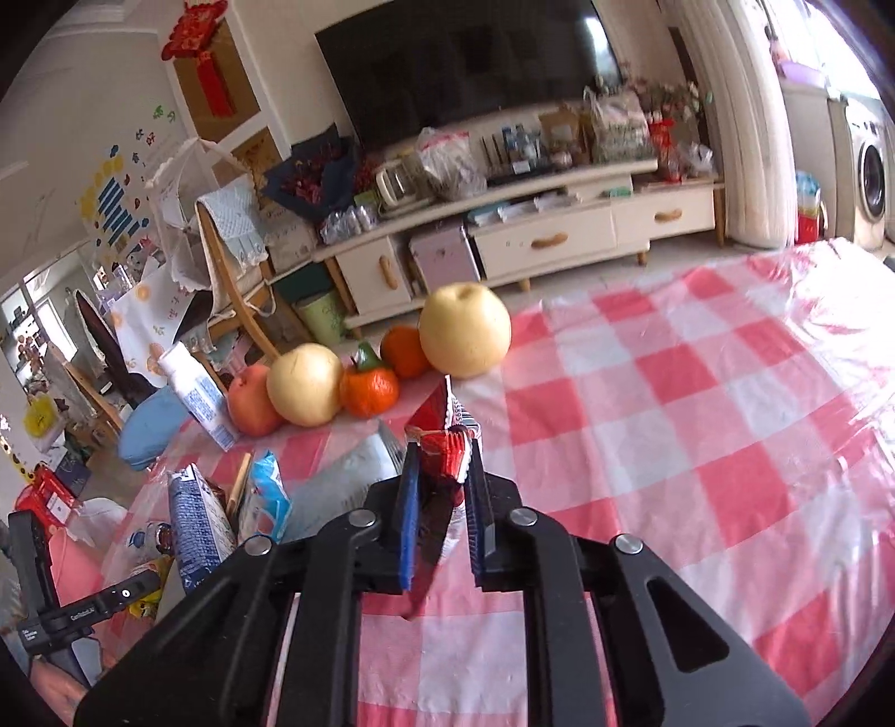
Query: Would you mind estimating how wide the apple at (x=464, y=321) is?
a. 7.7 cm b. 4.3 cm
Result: a
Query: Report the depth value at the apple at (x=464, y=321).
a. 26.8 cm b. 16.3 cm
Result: a
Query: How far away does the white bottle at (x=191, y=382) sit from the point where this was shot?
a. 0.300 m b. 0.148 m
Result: a
